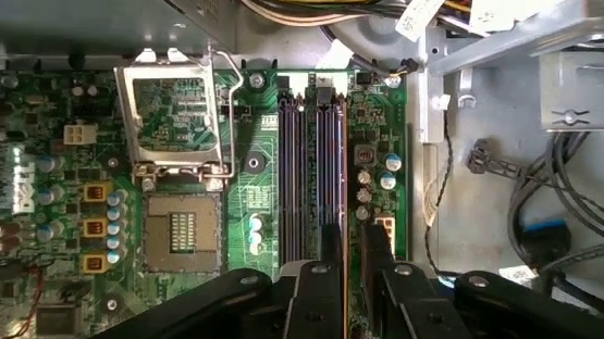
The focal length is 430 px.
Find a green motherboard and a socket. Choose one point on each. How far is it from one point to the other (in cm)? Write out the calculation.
Green motherboard: pixel (68, 203), depth ≈ 22.7 cm
Socket: pixel (181, 228), depth ≈ 22.6 cm
Offset across the image ≈ 6.2 cm
Depth offset = 22.7 - 22.6 = 0.1 cm
Total distance = sqrt(offset across the image^2 + depth offset^2) = sqrt(6.2^2 + 0.1^2) = 6.2 cm
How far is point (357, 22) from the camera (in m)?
0.240
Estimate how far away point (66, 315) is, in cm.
22.5
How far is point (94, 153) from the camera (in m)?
0.228
